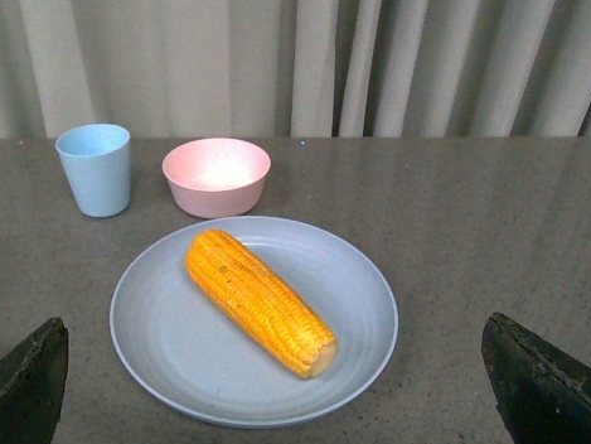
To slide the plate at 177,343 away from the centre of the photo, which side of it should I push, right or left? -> Right
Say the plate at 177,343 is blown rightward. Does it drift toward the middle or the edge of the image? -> The middle
